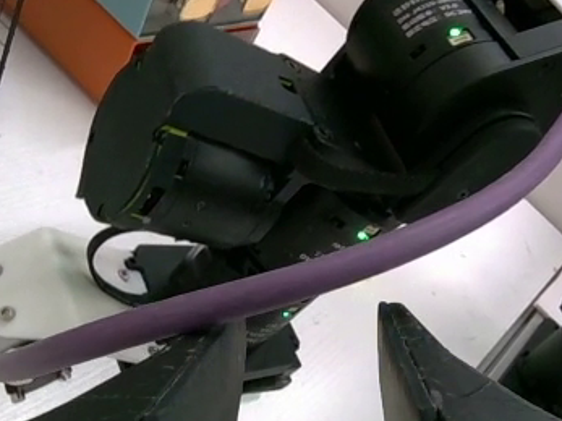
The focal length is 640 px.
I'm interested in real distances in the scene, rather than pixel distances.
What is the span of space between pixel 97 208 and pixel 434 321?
0.409 meters

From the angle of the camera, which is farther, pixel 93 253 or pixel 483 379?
pixel 93 253

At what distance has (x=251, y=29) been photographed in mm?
608

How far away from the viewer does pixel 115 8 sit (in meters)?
0.499

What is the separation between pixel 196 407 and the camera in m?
0.102

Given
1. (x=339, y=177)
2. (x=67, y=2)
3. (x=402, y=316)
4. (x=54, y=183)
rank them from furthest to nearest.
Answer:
(x=67, y=2) → (x=54, y=183) → (x=339, y=177) → (x=402, y=316)

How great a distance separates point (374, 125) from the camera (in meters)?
0.225

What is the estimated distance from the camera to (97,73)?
1.751 feet

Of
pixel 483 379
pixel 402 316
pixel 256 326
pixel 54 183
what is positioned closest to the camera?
pixel 483 379

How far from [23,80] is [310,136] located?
39.1 cm

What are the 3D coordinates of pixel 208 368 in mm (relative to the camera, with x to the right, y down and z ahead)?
(-13, 28, 111)

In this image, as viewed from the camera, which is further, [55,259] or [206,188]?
[55,259]

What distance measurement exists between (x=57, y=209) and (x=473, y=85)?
336 mm

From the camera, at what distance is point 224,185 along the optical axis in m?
0.211

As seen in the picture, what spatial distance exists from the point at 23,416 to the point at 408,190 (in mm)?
252

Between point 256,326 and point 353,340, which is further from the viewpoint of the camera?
point 353,340

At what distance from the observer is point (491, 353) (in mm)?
559

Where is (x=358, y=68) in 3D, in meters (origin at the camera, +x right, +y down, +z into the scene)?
(0.029, -0.052, 0.234)

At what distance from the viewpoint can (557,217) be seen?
808 millimetres

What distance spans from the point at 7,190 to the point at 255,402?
0.720 ft

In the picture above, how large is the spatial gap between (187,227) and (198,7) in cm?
33.6

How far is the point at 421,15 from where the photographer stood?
0.720 ft

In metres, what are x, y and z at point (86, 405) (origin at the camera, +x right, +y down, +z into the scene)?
(-0.027, 0.027, 0.088)
